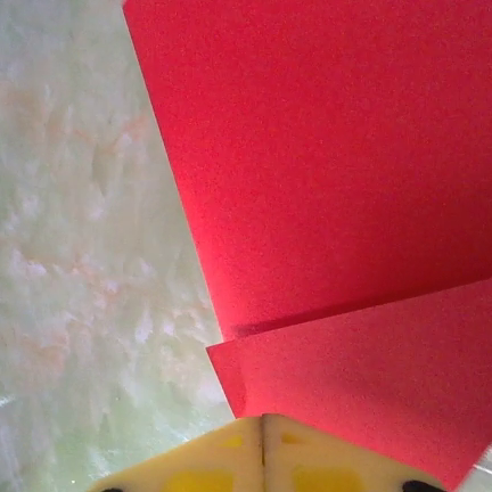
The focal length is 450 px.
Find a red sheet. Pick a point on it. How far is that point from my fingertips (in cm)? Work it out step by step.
Where the fingertips would meet: at (262, 436), depth ≈ 9.3 cm
Red sheet: at (421, 378), depth ≈ 10.3 cm
Ahead = object depth - fingertip depth = 10.3 - 9.3 = 1.0 cm
Right of the fingertips ≈ 3.7 cm
Down from the fingertips ≈ -0.9 cm
Distance = sqrt(ahead^2 + right^2 + down^2) = sqrt(1.0^2 + 3.7^2 + (-0.9)^2) = 3.9 cm
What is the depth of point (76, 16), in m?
0.174
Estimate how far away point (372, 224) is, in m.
0.107
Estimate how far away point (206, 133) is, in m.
0.135
